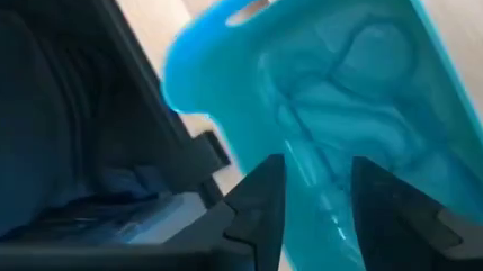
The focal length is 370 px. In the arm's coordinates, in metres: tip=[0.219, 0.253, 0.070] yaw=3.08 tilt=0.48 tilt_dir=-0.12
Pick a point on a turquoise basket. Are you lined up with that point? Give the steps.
Turquoise basket: pixel (323, 83)
Spot straight below the gripper: (382, 102)
Gap right in the picture ≈ -0.028 m
Gap up in the picture ≈ 0.005 m
Picture right, in the arm's axes = (cos(yaw), sin(yaw)) = (cos(3.08), sin(3.08)) = (-0.998, 0.062)
Picture up, in the arm's axes = (-sin(yaw), cos(yaw)) = (-0.062, -0.998)
Move = gap right · picture right + gap up · picture up = -0.028 · (-0.998, 0.062) + 0.005 · (-0.062, -0.998) = (0.028, -0.007) m
Target = tip + move = (0.219, 0.253) + (0.028, -0.007) = (0.247, 0.246) m
Length of the move = √(0.028² + (-0.007)²) = 0.029 m
Lined up (within 0.02 m)? 0.029 ≥ 0.02, so no
